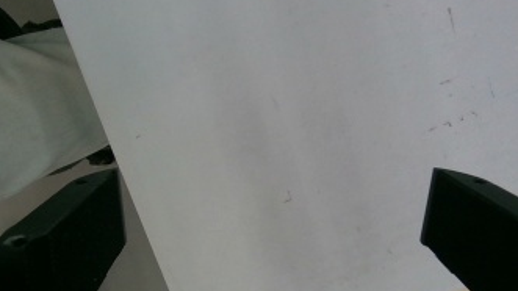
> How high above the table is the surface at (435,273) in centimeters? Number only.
0.0
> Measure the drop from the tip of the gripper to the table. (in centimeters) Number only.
11.5
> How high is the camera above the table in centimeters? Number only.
22.6
